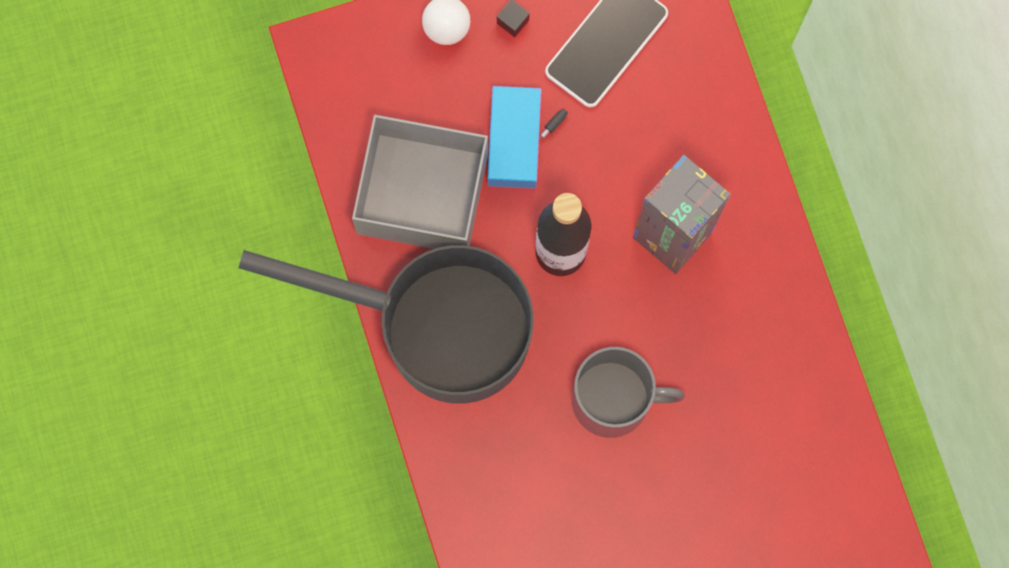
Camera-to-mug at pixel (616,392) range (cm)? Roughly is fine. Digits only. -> 238
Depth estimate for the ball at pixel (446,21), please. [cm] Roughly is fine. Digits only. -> 241
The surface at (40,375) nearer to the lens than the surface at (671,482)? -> no
